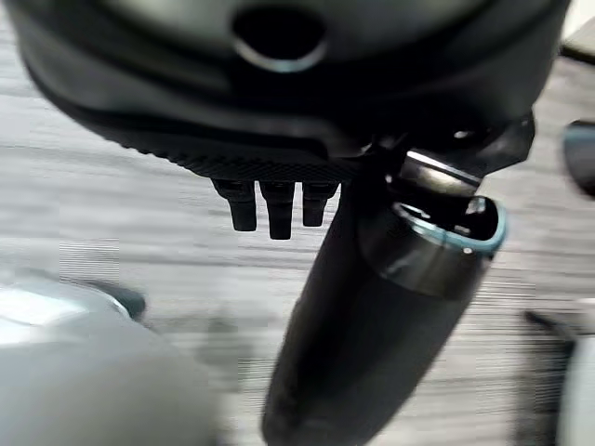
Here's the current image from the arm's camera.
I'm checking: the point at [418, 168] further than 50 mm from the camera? yes
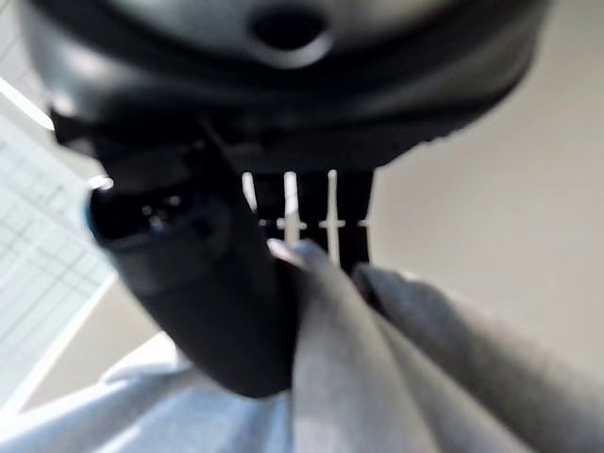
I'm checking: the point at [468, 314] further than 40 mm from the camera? yes
